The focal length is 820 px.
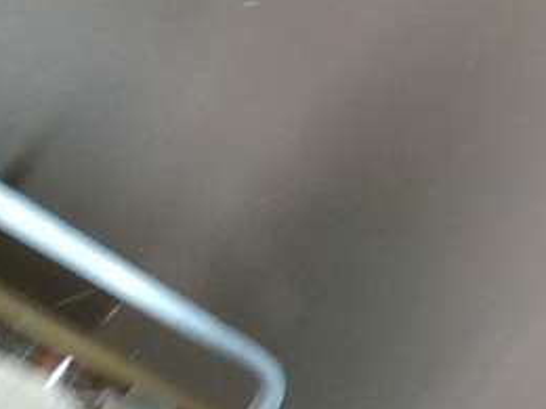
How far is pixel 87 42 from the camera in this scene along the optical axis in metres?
0.432

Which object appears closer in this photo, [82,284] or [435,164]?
[82,284]

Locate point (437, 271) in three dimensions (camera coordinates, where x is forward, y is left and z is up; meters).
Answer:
(0.487, -0.101, -0.041)

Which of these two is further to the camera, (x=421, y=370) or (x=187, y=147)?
(x=421, y=370)

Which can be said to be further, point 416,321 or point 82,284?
point 416,321

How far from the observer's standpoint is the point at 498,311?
499mm

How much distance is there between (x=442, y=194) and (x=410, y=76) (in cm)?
7.1

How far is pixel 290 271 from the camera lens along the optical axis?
46.6cm

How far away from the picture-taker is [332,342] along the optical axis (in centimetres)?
47.6

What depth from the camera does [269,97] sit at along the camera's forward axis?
0.455 metres

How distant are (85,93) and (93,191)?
0.050 m

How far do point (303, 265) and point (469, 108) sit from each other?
5.36 inches

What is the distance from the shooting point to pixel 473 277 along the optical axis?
1.617 feet

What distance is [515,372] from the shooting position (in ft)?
1.659

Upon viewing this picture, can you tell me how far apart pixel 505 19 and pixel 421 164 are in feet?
0.327

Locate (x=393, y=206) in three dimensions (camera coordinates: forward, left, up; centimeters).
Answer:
(47.7, -7.2, -0.2)

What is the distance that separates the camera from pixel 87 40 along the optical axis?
1.417 feet
